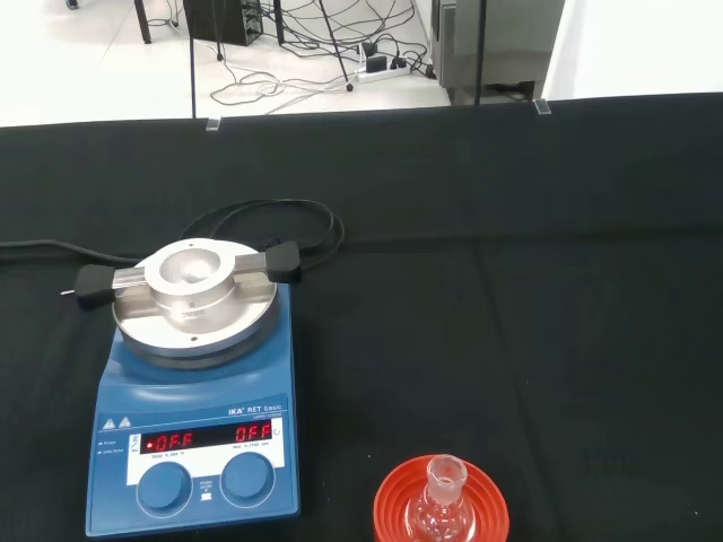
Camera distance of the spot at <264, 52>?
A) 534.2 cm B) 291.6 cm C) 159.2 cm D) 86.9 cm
B) 291.6 cm
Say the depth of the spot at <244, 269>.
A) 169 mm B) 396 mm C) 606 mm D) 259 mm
C) 606 mm
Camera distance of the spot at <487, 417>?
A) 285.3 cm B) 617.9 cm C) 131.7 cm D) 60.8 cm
D) 60.8 cm
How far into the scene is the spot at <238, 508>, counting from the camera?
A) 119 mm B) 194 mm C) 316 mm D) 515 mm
D) 515 mm
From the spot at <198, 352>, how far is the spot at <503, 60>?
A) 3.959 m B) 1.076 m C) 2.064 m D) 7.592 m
C) 2.064 m
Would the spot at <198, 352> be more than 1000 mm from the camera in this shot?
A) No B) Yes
A) No
